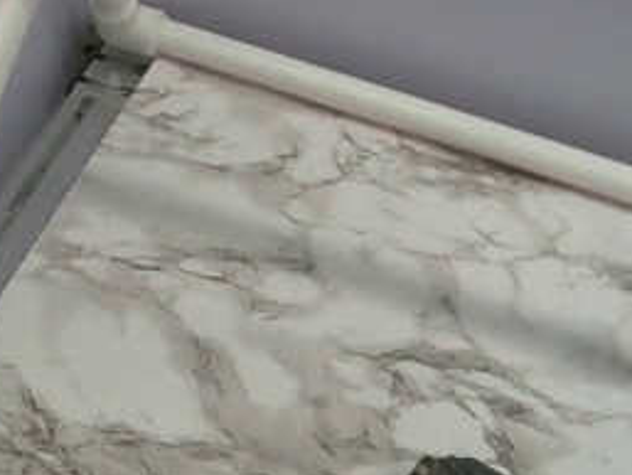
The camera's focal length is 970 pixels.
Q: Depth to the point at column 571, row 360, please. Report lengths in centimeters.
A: 60.3 centimeters
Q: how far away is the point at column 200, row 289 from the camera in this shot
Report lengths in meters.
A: 0.580 meters
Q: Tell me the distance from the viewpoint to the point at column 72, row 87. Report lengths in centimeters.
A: 70.4 centimeters
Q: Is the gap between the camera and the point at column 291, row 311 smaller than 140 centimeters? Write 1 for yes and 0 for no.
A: 1
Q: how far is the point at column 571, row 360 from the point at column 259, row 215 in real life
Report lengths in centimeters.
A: 21.3 centimeters
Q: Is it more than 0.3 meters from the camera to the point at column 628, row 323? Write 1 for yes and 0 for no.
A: 1
